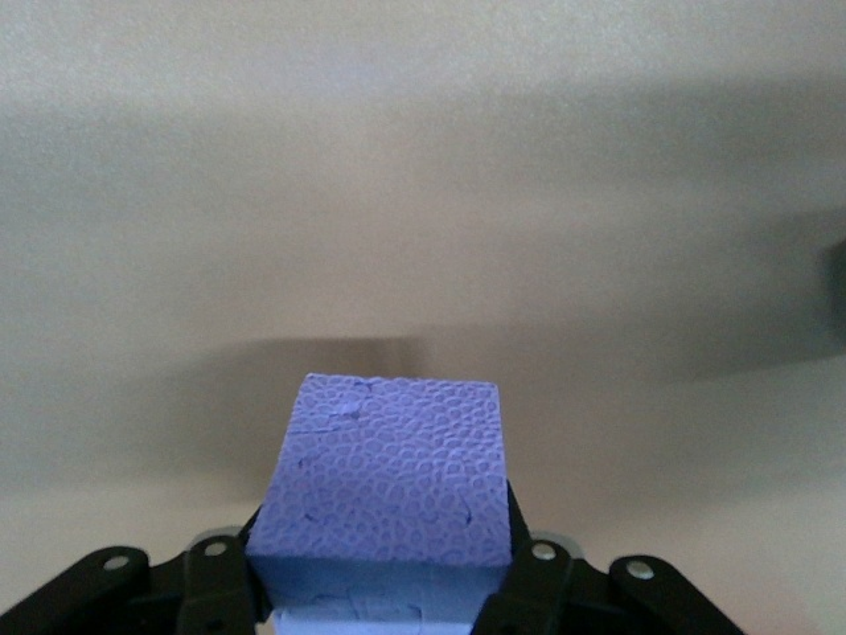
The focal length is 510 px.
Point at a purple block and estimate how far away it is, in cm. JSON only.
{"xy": [389, 488], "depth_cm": 12.3}
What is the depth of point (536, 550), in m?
0.114
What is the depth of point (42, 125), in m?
0.160
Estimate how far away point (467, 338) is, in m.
0.209
